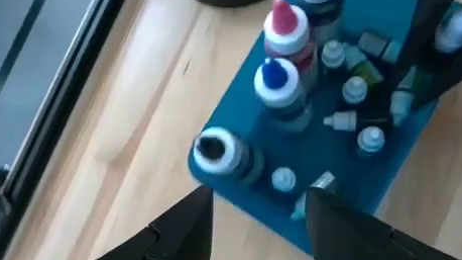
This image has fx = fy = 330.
What is the remaining forward travel for the fingers to reach the white cap seen at (355, 87) (inches)? Roughly is fine. Write numbers in words.
Six inches.
What is the remaining forward travel for the fingers to reach the teal tray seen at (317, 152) (inches)? Roughly is fine. Write numbers in words.
Six inches.
Across and up/down, how far is the white cap seen at (355, 87) from where the TCP is pointing (inches)? Roughly is fine. Write numbers in words.
Three inches right / one inch up.
